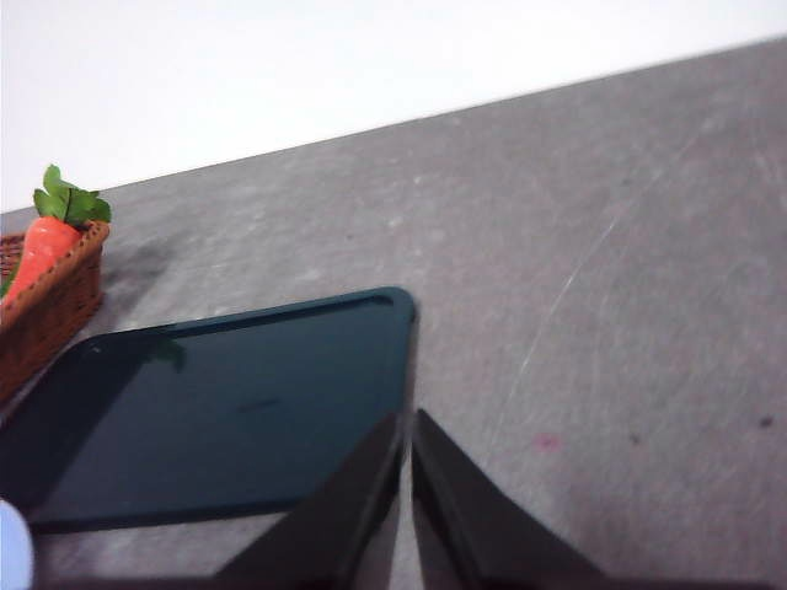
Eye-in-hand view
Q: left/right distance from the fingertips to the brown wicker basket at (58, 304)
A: 26.0 cm to the left
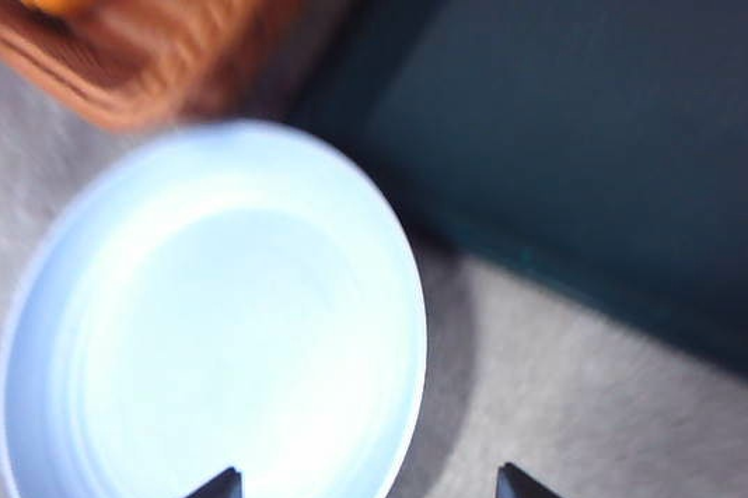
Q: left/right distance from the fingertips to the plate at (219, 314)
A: 6.6 cm to the left
